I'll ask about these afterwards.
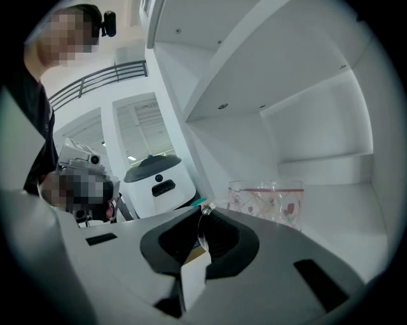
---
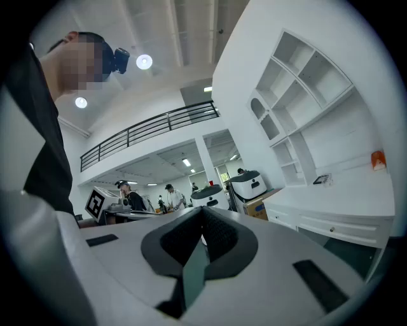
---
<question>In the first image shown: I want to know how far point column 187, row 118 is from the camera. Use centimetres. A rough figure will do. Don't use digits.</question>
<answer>Thirteen centimetres</answer>
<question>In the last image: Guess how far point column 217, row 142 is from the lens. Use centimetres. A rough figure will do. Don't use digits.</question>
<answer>Three hundred fifty-four centimetres</answer>
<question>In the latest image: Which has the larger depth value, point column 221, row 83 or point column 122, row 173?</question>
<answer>Point column 122, row 173</answer>
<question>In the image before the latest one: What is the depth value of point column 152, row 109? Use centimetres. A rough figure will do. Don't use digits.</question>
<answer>One hundred ninety-four centimetres</answer>
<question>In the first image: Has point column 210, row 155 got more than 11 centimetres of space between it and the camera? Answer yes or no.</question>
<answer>Yes</answer>
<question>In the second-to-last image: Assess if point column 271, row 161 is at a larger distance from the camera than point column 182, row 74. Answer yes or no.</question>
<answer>Yes</answer>
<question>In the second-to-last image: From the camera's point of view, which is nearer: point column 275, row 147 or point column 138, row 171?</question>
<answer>Point column 275, row 147</answer>
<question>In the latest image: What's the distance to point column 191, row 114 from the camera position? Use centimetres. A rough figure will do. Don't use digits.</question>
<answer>Two hundred eighty-eight centimetres</answer>
